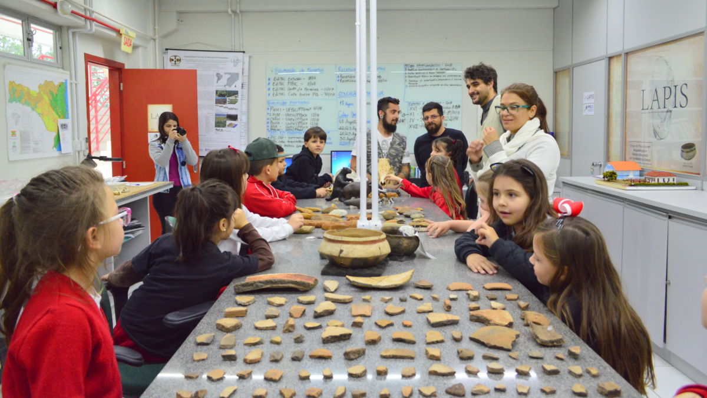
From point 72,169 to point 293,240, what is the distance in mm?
1156

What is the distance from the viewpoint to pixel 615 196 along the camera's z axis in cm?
343

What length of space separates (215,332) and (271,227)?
107cm

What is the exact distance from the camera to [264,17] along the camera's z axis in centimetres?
665

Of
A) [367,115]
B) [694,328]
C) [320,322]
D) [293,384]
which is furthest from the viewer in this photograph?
[367,115]

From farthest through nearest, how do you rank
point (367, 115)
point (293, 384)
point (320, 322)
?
point (367, 115) → point (320, 322) → point (293, 384)

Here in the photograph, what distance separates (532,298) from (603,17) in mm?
4626

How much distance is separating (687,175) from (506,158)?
1.87 metres

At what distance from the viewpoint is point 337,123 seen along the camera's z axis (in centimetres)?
669

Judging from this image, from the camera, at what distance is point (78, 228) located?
118 cm

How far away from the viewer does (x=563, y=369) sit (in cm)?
105

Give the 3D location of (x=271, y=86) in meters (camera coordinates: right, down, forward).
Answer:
(-0.96, -1.32, 6.68)

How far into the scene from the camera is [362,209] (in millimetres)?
2115

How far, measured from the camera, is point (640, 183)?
341 cm

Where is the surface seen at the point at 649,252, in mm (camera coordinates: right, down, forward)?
(1583, 285, 3039)

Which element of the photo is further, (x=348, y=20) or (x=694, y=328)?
(x=348, y=20)

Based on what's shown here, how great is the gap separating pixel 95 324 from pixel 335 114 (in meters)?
5.69

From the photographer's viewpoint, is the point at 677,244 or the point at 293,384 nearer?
the point at 293,384

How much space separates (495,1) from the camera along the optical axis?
650 cm

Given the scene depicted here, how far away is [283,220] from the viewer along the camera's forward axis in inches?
101

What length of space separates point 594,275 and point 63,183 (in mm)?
1272

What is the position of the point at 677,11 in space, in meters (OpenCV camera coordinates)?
(2.26, -1.31, 3.97)

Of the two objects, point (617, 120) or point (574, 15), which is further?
point (574, 15)
